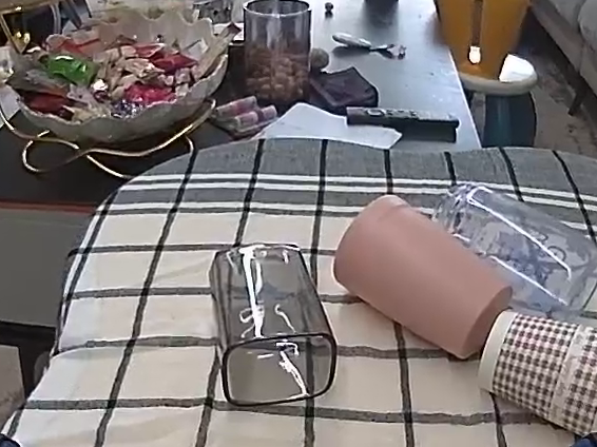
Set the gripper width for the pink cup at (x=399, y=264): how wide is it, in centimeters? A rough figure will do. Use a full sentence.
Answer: To grasp the pink cup at (x=399, y=264), the gripper must open about 7 cm.
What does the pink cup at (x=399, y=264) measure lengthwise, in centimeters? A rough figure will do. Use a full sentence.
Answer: The maximum extent of the pink cup at (x=399, y=264) is roughly 11 cm.
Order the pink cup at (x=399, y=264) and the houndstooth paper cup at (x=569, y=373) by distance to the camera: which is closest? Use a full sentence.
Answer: Between the pink cup at (x=399, y=264) and the houndstooth paper cup at (x=569, y=373), the one closer to the camera is the houndstooth paper cup.
